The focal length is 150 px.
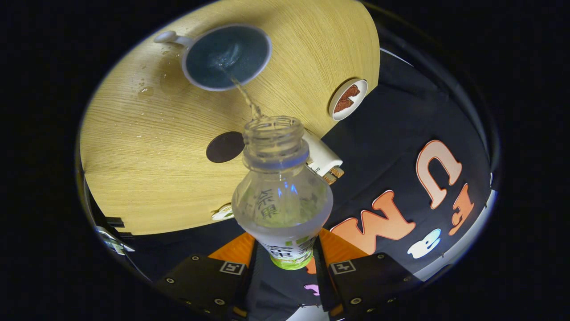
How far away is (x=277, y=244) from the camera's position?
82mm

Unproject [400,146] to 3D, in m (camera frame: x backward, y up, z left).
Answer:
(-0.514, 0.105, -0.499)

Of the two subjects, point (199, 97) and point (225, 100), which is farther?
point (225, 100)

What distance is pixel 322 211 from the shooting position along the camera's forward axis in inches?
3.15

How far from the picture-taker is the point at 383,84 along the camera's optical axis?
54.7cm

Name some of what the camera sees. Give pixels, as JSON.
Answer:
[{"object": "round dark-lined cup", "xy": [226, 56]}, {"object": "light wooden tabletop", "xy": [147, 165]}]

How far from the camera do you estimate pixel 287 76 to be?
0.242m

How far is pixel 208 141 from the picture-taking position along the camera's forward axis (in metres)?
0.250

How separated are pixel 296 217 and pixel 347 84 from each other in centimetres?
44.1

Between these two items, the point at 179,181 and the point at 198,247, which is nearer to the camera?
the point at 179,181

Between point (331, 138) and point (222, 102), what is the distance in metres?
0.544

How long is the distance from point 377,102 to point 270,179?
76.2cm

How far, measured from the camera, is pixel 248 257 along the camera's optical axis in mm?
84

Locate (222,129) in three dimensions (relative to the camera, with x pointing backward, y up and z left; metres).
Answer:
(-0.250, 0.082, 0.128)

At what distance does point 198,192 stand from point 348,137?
0.639m

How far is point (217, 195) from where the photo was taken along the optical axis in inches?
17.62

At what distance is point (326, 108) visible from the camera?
17.42 inches

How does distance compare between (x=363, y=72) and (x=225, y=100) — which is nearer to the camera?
(x=225, y=100)
